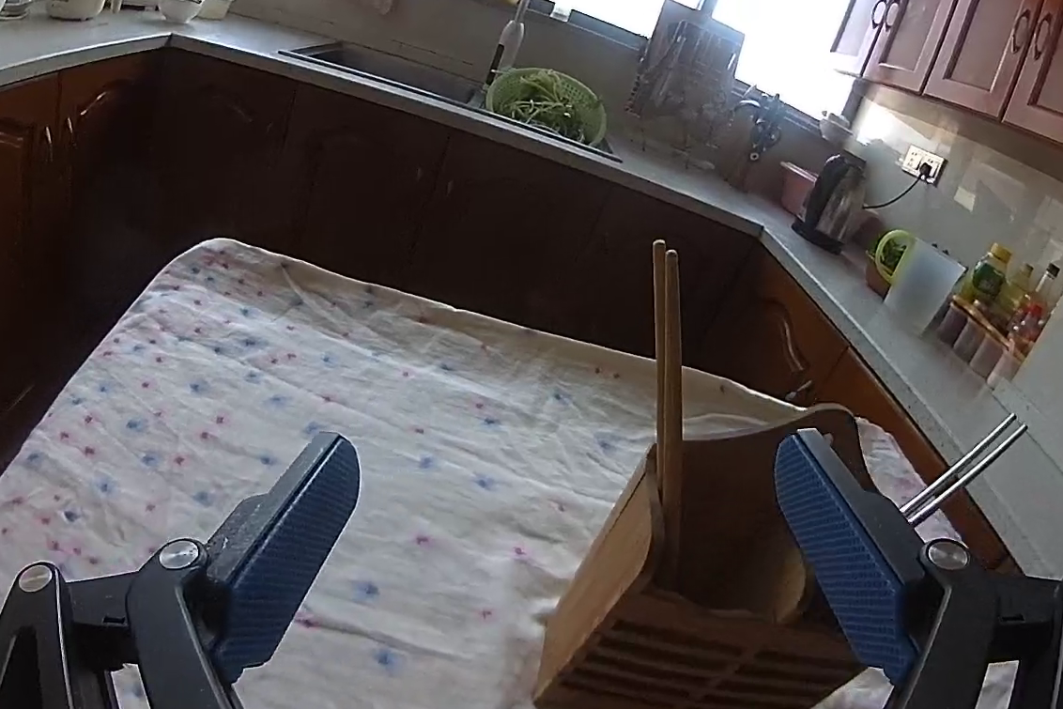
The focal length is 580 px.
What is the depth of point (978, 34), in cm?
99.7
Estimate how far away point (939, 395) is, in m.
0.708
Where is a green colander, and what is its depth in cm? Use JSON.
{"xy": [548, 104], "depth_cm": 139.1}
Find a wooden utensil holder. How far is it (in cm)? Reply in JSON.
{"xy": [713, 611], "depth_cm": 19.7}
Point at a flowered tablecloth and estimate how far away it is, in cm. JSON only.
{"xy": [290, 377], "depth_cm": 38.4}
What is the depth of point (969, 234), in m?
1.231
